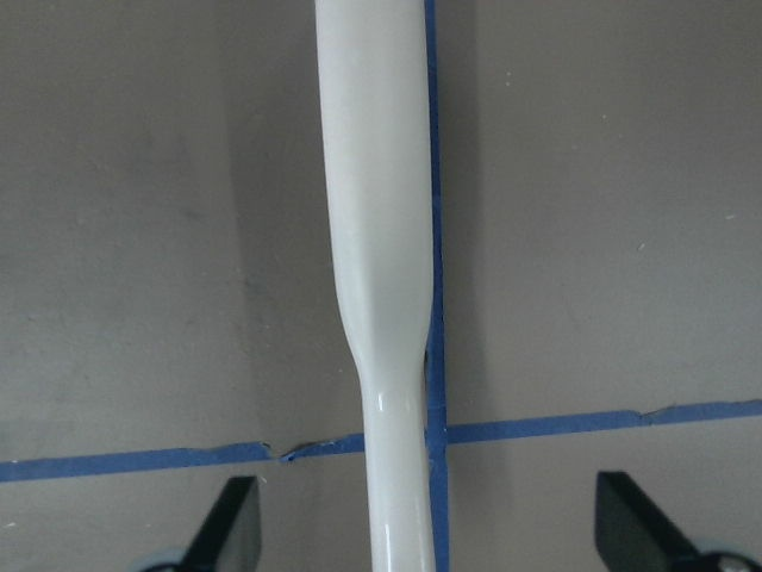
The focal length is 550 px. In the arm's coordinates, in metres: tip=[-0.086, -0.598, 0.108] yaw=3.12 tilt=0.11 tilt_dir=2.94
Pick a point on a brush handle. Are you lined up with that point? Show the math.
Brush handle: pixel (372, 41)
Going straight down, the gripper lands at: (401, 426)
Error right in the image ≈ -0.009 m
Error up in the image ≈ 0.139 m
Image right, in the arm's axes = (cos(yaw), sin(yaw)) = (cos(3.12), sin(3.12)) = (-1.000, 0.022)
Image up, in the arm's axes = (-sin(yaw), cos(yaw)) = (-0.022, -1.000)
Move = error right × image right + error up × image up = -0.009 × (-1.000, 0.022) + 0.139 × (-0.022, -1.000) = (0.006, -0.139) m
New position = tip + move = (-0.086, -0.598) + (0.006, -0.139) = (-0.080, -0.737) m
Length of the move = √(0.006² + (-0.139)²) = 0.139 m
Lined up (within 0.02 m)? 0.139 ≥ 0.02, so no
